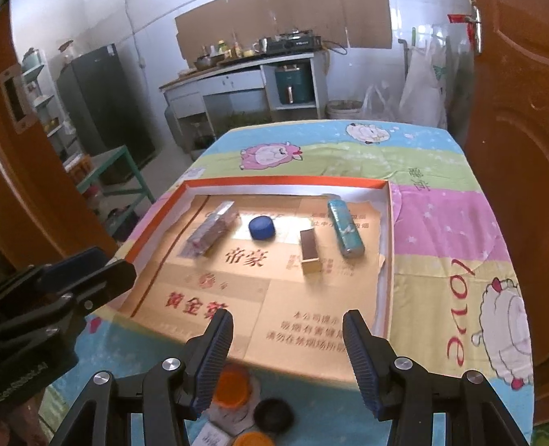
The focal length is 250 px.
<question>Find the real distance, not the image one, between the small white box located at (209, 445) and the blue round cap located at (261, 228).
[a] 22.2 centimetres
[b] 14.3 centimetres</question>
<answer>[a] 22.2 centimetres</answer>
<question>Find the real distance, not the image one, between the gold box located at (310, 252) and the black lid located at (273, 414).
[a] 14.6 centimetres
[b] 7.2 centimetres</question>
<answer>[a] 14.6 centimetres</answer>
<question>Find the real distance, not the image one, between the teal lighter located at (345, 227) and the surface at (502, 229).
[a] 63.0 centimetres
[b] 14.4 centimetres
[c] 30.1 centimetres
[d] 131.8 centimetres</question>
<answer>[a] 63.0 centimetres</answer>
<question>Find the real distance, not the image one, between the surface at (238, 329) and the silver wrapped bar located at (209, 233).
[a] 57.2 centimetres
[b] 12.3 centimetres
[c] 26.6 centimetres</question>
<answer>[b] 12.3 centimetres</answer>
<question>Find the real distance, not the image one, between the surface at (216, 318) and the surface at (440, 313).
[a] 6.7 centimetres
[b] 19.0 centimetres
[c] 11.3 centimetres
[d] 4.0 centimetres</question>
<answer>[b] 19.0 centimetres</answer>
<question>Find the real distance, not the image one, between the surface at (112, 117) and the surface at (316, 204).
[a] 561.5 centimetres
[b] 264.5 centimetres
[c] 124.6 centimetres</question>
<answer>[b] 264.5 centimetres</answer>
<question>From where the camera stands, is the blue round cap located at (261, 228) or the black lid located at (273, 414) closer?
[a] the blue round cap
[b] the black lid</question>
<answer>[b] the black lid</answer>
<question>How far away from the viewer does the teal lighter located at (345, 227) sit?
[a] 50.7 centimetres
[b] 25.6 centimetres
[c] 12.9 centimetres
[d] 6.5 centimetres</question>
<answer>[b] 25.6 centimetres</answer>
